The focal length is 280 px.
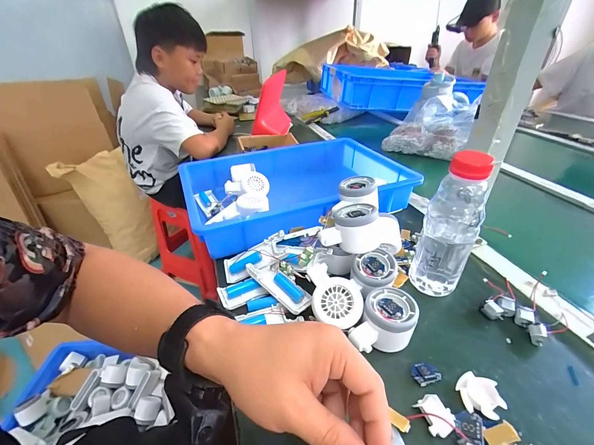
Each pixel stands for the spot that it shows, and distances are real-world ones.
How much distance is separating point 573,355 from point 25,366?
156.9cm

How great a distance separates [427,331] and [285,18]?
229.2 cm

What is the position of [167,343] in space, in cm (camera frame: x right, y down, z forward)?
(-10.6, 9.9, 23.2)

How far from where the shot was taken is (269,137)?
86.2cm

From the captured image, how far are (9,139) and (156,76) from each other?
96.6cm

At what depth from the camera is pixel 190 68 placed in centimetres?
82.5

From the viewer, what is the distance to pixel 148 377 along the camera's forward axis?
2.578 ft

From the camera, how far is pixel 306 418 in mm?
188

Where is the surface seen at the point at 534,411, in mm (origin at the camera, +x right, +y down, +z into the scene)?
(235, 187, 279)

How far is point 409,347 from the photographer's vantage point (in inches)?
13.22

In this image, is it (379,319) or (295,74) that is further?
(295,74)

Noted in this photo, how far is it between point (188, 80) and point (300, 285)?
0.757 meters

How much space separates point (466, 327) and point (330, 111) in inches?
37.65

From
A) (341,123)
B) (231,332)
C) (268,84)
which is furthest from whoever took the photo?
(341,123)

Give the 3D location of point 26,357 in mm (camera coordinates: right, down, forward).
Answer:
(-1019, 508, 1069)

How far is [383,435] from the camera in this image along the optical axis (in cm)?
18.9

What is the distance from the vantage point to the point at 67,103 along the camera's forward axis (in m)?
1.302

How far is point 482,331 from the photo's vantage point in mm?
355

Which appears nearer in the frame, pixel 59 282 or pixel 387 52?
pixel 59 282

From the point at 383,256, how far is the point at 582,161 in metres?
1.412

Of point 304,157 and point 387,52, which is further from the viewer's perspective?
point 387,52

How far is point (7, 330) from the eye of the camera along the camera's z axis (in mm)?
257

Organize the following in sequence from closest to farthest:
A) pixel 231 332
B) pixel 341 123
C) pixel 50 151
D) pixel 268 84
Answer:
1. pixel 231 332
2. pixel 268 84
3. pixel 341 123
4. pixel 50 151
